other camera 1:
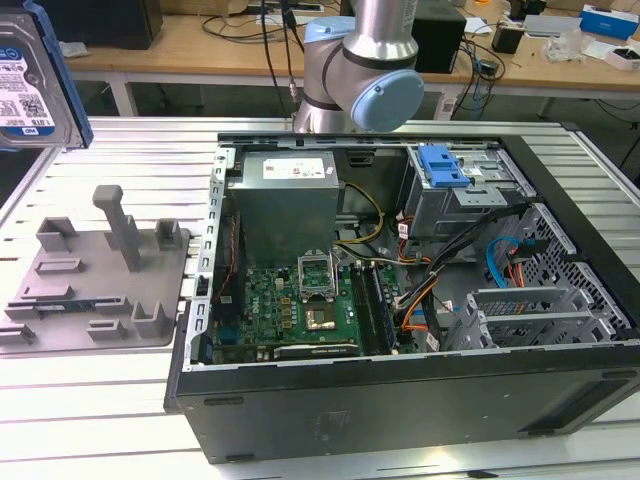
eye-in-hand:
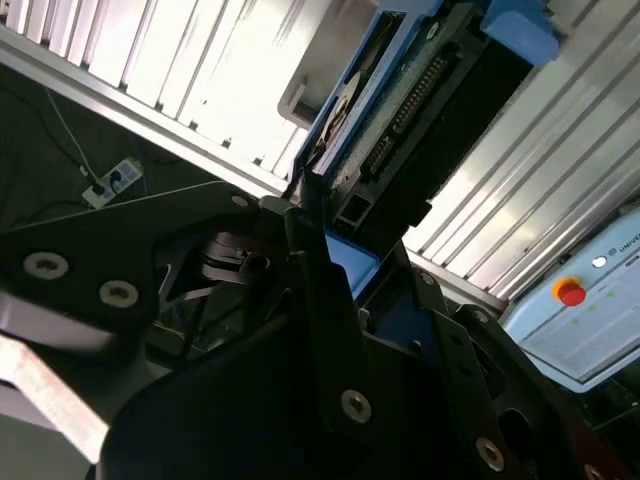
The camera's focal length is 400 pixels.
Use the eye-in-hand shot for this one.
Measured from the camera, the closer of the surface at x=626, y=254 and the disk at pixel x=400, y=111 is the disk at pixel x=400, y=111.
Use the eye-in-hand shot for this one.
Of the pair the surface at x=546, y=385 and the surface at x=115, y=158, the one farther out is the surface at x=115, y=158.
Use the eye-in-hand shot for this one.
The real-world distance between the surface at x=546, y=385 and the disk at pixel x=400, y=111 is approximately 8 cm.
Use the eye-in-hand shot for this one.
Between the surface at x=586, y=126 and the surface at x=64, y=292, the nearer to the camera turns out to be the surface at x=64, y=292.
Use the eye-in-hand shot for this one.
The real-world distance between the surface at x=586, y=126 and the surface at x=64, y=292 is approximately 52 cm.
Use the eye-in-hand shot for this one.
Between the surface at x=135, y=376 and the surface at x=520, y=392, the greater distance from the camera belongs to the surface at x=520, y=392.
